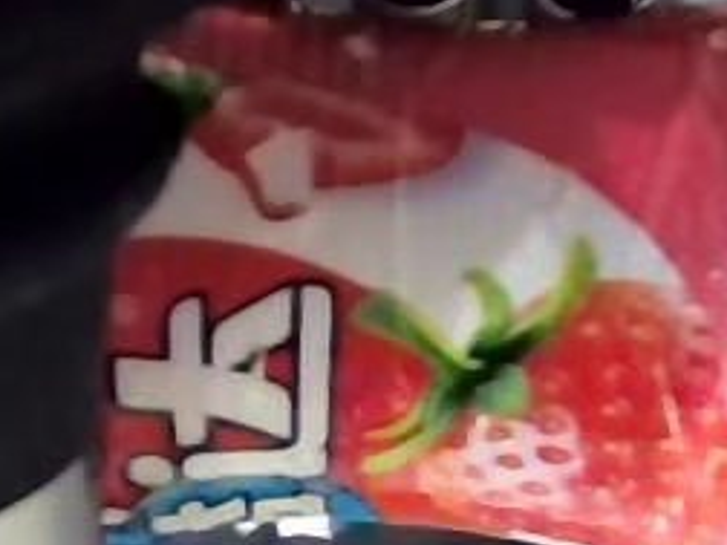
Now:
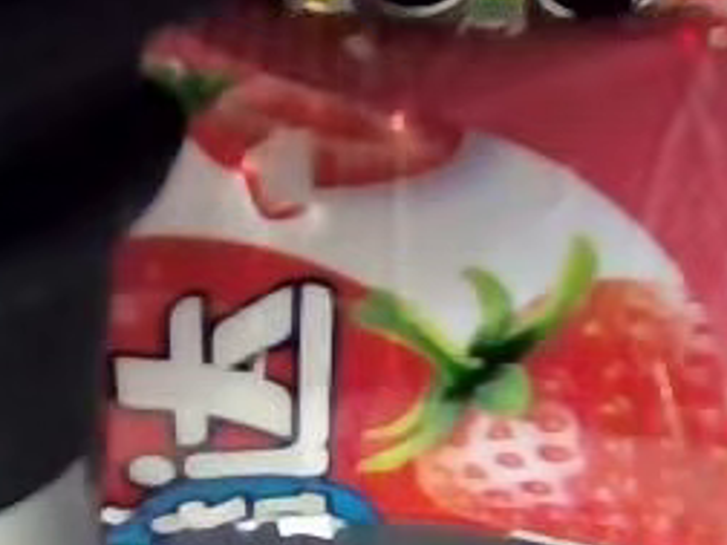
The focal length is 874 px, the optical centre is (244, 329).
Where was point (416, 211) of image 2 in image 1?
moved
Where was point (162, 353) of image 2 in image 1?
moved
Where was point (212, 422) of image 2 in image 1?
moved
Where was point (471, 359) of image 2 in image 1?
moved
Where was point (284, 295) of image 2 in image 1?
moved
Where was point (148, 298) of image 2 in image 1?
moved
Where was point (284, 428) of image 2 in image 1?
moved
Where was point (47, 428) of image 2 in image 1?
on the gripper
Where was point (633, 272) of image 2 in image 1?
moved
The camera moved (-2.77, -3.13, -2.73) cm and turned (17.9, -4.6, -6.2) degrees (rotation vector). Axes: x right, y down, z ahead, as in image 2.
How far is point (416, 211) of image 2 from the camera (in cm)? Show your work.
Same point in image 1: it moved, so can't triangulate
Depth: about 8.3 cm
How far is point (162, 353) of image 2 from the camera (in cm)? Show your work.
Same point in image 1: it moved, so can't triangulate
Depth: about 8.5 cm
